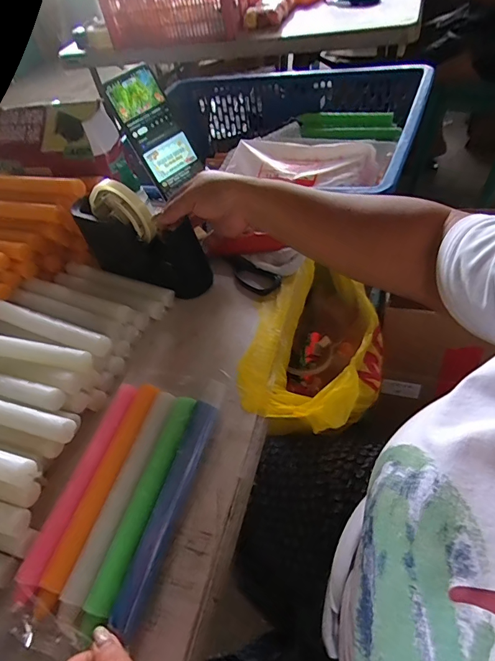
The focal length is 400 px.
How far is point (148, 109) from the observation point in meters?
0.522

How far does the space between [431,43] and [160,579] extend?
5.966 ft

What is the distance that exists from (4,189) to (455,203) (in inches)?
84.94

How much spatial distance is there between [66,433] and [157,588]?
156 mm

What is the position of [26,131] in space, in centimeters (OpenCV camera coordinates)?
(-36.0, -32.4, 65.5)

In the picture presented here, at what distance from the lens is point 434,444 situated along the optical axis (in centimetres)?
24.4

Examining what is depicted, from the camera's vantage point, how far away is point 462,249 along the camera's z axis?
315mm

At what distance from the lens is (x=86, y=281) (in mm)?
577

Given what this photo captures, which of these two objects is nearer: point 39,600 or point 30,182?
point 39,600

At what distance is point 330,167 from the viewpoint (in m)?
0.702

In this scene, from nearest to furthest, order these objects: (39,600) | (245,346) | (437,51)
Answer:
(39,600)
(245,346)
(437,51)

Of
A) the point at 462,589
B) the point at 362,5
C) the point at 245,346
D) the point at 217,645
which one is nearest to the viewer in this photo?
the point at 462,589

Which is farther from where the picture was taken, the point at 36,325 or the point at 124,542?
the point at 36,325

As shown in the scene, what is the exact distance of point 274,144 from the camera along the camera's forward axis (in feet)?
2.563

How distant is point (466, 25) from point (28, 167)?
142.6cm

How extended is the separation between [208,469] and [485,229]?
1.035 feet

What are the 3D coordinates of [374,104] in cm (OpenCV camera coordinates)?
(26.1, -46.2, 82.5)

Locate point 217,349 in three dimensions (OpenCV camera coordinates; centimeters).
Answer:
(-3.5, 2.2, 46.6)

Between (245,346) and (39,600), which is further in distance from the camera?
(245,346)

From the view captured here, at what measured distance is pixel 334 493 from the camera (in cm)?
46.5

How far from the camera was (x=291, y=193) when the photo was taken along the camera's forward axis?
407 mm

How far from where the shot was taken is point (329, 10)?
130.3 centimetres

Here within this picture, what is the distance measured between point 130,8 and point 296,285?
1302 mm
